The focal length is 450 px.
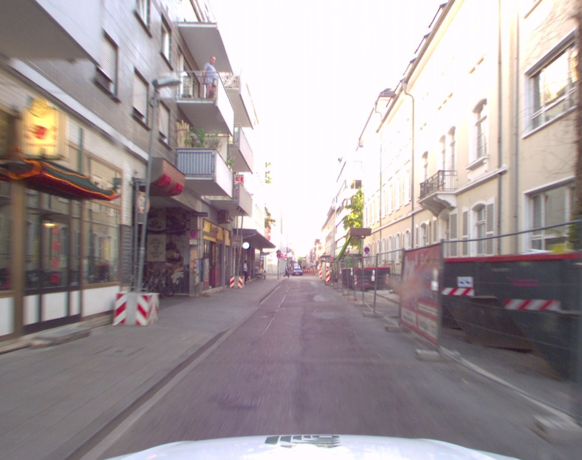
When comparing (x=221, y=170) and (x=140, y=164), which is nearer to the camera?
(x=140, y=164)

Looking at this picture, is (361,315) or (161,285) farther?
(161,285)

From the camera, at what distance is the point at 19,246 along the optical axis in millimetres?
7375

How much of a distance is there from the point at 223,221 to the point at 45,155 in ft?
58.5

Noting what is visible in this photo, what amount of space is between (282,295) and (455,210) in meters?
9.41

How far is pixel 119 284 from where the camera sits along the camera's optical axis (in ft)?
37.4

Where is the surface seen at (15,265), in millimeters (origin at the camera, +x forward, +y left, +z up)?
(7236, 4402, -565)

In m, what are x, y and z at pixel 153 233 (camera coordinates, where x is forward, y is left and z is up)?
(20.67, 6.29, -0.22)

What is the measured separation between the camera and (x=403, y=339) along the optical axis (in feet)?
30.3

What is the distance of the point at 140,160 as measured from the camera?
13113 millimetres

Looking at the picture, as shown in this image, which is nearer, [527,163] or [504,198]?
[527,163]

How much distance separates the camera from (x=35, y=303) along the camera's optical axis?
7781mm

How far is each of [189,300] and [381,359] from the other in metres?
12.2

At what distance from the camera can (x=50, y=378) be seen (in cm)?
556

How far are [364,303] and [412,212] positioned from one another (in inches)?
496

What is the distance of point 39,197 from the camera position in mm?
7973

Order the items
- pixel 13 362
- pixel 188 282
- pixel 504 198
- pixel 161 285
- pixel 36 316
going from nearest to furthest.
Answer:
1. pixel 13 362
2. pixel 36 316
3. pixel 504 198
4. pixel 161 285
5. pixel 188 282

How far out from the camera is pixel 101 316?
10.4 meters

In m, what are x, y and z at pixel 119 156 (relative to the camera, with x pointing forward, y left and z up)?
(11.64, 4.36, 1.78)

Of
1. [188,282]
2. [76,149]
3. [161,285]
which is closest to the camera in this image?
[76,149]

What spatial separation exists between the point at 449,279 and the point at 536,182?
28.8 ft

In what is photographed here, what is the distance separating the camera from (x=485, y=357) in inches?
296

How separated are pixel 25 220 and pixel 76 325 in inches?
102
